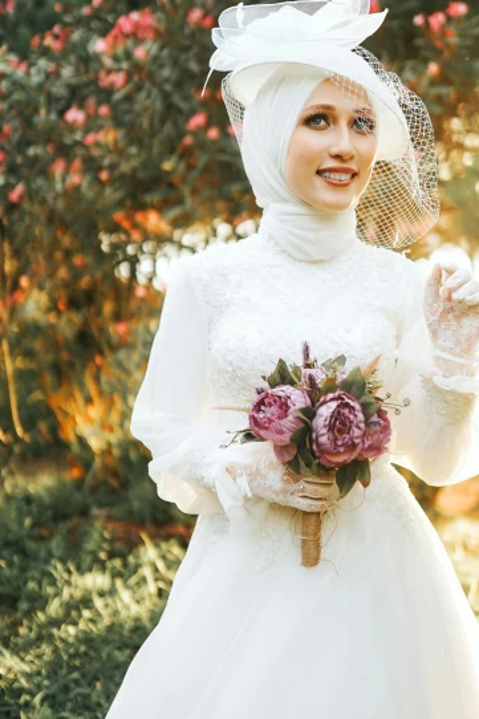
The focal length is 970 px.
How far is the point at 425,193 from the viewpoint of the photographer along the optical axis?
7.86 ft

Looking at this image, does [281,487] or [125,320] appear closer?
[281,487]

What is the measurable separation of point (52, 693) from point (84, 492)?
2.24 m

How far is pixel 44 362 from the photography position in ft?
21.4

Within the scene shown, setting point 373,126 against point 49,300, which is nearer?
point 373,126

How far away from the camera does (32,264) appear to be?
19.4 feet

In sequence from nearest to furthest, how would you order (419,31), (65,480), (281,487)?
(281,487), (419,31), (65,480)

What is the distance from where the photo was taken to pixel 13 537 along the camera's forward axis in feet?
17.1

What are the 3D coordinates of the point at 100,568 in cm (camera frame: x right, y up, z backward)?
(-71, -106, -500)

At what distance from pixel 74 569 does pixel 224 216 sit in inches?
81.1

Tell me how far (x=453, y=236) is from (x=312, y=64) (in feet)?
13.2

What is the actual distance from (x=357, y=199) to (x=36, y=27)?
4.19 meters

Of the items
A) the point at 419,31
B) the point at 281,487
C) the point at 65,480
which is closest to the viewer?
the point at 281,487

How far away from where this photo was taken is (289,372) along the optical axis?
6.49 feet

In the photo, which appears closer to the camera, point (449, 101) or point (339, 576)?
point (339, 576)

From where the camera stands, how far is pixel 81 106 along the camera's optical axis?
18.1 ft

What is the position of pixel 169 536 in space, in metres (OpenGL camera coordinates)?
(-0.40, -1.01, -5.59)

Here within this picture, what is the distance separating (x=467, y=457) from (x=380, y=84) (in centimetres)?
87

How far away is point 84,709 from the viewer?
12.3ft

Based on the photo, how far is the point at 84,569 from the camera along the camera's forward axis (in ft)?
16.2

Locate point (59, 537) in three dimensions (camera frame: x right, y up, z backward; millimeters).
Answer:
(-965, -955, -5258)

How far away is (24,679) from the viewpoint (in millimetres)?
3909

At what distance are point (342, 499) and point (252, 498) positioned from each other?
0.20 metres
